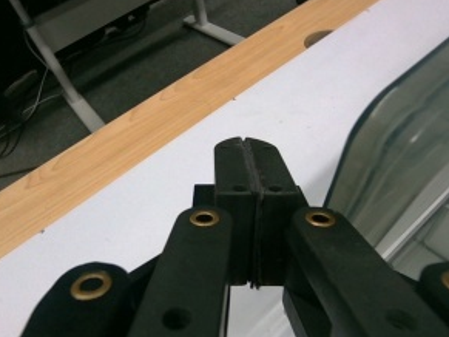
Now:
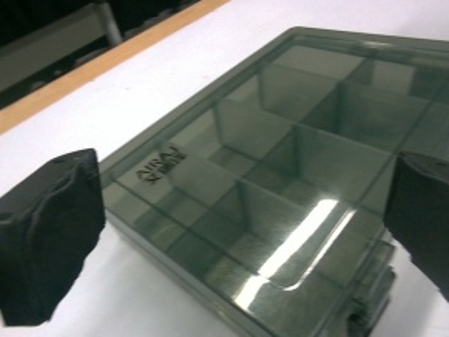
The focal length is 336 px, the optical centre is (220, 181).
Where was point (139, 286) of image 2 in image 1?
out of view
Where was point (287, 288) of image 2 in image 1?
out of view
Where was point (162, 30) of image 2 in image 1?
[295, 24]
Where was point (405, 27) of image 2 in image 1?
out of view
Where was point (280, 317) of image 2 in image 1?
out of view
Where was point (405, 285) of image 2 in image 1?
out of view
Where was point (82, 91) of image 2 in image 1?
[224, 114]
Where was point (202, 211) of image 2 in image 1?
out of view
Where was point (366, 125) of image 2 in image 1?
out of view
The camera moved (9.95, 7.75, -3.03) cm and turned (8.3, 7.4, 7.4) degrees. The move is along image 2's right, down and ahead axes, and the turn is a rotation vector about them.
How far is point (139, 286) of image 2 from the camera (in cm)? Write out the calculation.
In image 1: out of view, so can't triangulate
Depth: about 17.4 cm
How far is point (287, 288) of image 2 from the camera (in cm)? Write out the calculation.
In image 1: out of view, so can't triangulate
Depth: about 10.9 cm
